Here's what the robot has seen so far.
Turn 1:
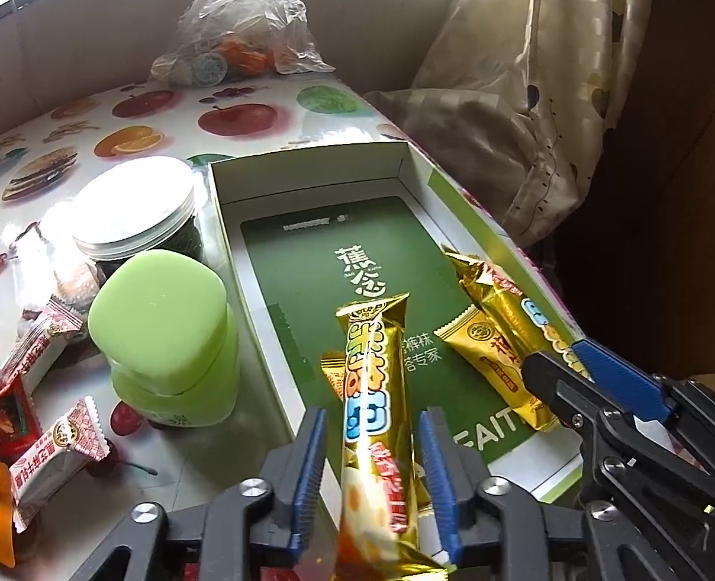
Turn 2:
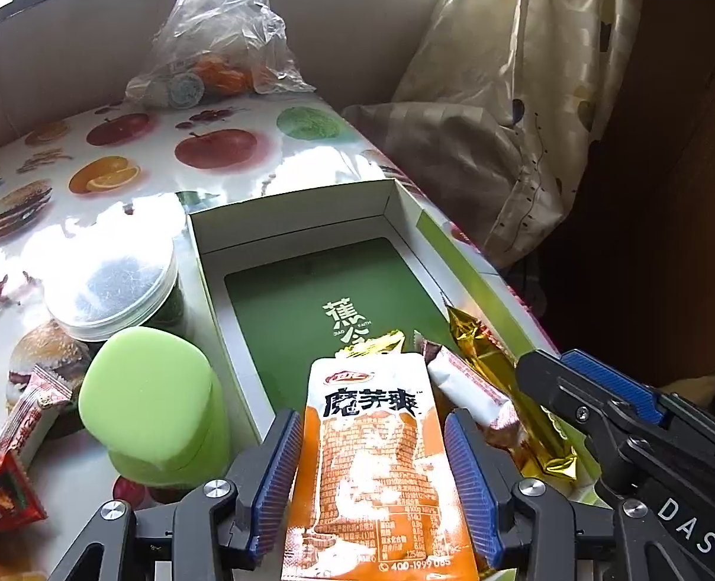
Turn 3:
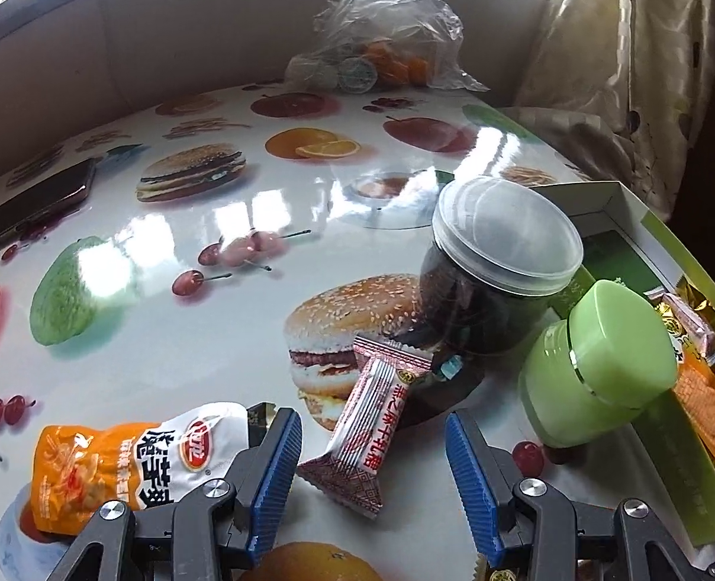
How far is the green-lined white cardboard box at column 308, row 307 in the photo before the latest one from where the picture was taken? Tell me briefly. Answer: 214 mm, roughly.
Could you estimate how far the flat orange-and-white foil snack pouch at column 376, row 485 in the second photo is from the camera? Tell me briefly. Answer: The depth is 96 mm.
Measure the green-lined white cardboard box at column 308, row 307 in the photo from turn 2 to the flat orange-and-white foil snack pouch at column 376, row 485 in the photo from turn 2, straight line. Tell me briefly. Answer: 132 mm
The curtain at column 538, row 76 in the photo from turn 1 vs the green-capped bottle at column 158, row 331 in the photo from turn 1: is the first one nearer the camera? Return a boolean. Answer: False
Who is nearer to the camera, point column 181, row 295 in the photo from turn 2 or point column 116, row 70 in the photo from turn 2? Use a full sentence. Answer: Point column 181, row 295 in the photo from turn 2 is nearer.
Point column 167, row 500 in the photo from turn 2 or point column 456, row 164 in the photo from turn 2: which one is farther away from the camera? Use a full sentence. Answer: It would be point column 456, row 164 in the photo from turn 2.
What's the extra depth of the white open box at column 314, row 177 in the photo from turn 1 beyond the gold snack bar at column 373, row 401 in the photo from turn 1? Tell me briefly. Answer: The gap is 139 mm.
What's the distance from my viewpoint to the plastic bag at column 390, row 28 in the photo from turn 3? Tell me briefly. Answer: About 342 mm.
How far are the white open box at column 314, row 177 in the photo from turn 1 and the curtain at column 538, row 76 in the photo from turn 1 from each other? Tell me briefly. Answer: About 447 mm, straight-line.
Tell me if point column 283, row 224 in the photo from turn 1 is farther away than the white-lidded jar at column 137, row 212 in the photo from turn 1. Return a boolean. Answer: True
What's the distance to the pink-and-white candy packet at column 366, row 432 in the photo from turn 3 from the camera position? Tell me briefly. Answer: 125 mm, roughly.
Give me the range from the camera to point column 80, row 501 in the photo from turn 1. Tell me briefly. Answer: Estimated at 109 mm.
